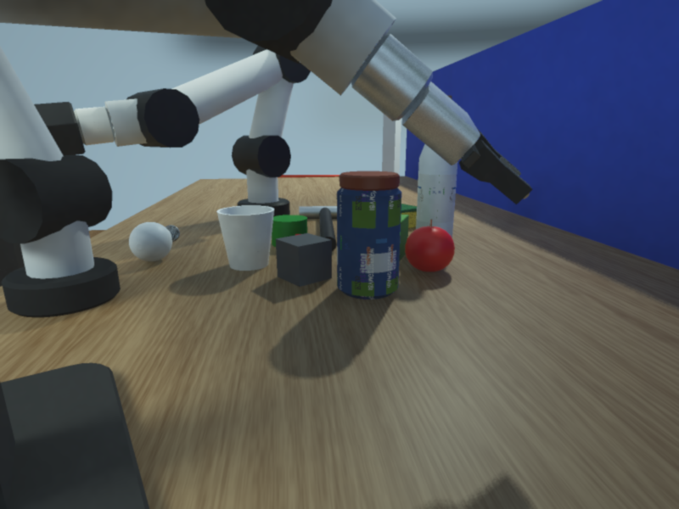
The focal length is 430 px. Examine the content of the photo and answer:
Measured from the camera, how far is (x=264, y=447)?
0.249 metres

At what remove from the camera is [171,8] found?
0.976 ft

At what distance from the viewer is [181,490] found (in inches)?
8.63

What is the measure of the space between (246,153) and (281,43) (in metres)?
0.635

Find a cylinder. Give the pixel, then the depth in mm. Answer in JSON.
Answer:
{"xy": [288, 226], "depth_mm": 674}

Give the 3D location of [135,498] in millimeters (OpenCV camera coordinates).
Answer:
(-97, 115, 202)

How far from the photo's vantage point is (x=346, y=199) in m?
0.446

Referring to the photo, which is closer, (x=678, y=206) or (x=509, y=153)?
(x=678, y=206)

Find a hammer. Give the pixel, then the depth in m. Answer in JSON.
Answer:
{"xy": [324, 220], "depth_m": 0.777}

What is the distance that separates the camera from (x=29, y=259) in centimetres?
43.2

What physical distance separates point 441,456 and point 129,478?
165 millimetres

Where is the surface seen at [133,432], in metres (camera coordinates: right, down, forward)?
(-0.126, 0.109, 0.262)

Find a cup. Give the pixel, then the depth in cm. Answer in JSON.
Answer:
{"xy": [247, 235], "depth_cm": 55.2}

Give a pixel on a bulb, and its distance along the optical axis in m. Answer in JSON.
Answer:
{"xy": [153, 241], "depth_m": 0.586}

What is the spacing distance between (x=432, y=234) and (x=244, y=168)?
0.514 m

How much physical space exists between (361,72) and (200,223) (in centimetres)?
66.2

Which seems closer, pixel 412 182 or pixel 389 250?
pixel 389 250

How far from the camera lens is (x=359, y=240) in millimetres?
449

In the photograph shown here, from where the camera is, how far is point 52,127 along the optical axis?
0.582 metres

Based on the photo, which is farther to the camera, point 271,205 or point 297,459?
point 271,205

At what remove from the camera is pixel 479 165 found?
0.942ft
